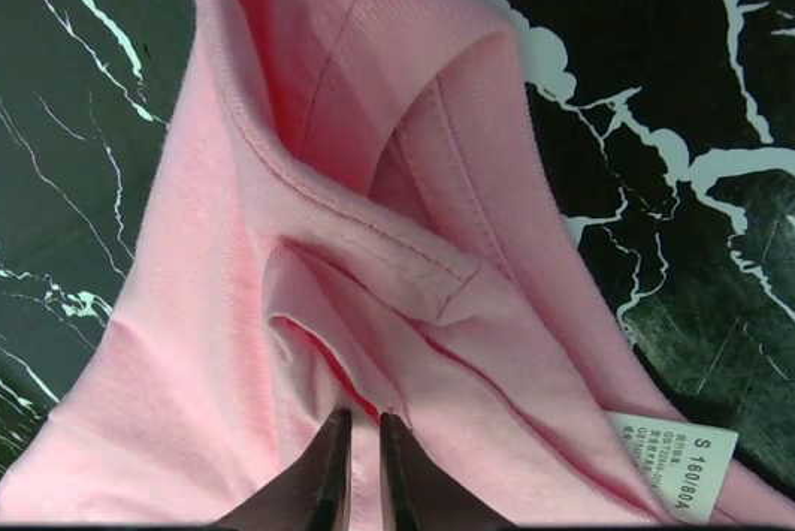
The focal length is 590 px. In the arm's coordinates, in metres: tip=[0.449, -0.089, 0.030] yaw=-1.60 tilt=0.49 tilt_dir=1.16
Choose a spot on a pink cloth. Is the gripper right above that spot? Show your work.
Pink cloth: at (353, 204)
Where the gripper would land: (365, 422)
Offset right in the image ≈ 0.000 m
Offset up in the image ≈ 0.061 m
Image right, in the arm's axes = (cos(yaw), sin(yaw)) = (cos(-1.60), sin(-1.60)) = (-0.029, -1.000)
Image up, in the arm's axes = (-sin(yaw), cos(yaw)) = (1.000, -0.029)
Move = offset right × image right + offset up × image up = 0.000 × (-0.029, -1.000) + 0.061 × (1.000, -0.029) = (0.061, -0.002) m
New position = tip + move = (0.449, -0.089) + (0.061, -0.002) = (0.510, -0.091) m
Length of the move = √(0.061² + (-0.002)²) = 0.061 m
Lined up (within 0.02 m)? 0.061 ≥ 0.02, so no
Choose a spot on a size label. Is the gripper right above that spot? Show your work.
Size label: at (682, 455)
Where the gripper would land: (365, 422)
Offset right in the image ≈ 0.072 m
Offset up in the image ≈ 0.009 m (measured parallel to the ground, though from here the point appears below the landing spot)
Image right, in the arm's axes = (cos(yaw), sin(yaw)) = (cos(-1.60), sin(-1.60)) = (-0.029, -1.000)
Image up, in the arm's axes = (-sin(yaw), cos(yaw)) = (1.000, -0.029)
Move = offset right × image right + offset up × image up = 0.072 × (-0.029, -1.000) + 0.009 × (1.000, -0.029) = (0.007, -0.072) m
New position = tip + move = (0.449, -0.089) + (0.007, -0.072) = (0.456, -0.161) m
Length of the move = √(0.007² + (-0.072)²) = 0.072 m
Lined up (within 0.02 m)? 0.072 ≥ 0.02, so no
